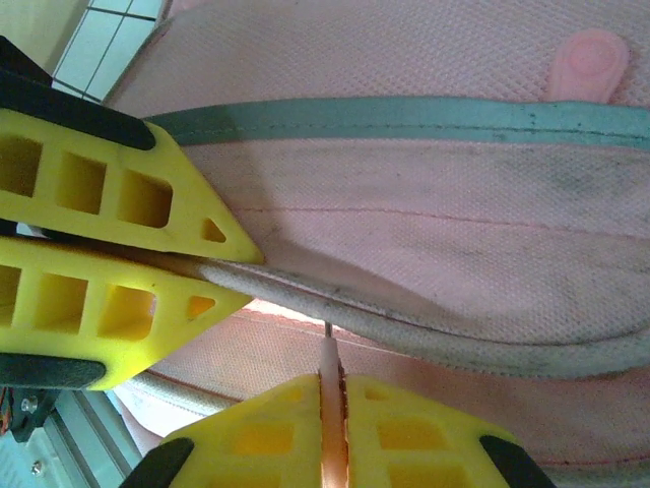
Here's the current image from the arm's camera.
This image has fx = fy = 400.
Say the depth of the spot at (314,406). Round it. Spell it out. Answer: seven centimetres
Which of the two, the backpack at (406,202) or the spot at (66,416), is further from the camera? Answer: the spot at (66,416)
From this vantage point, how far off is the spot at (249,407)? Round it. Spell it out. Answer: seven centimetres
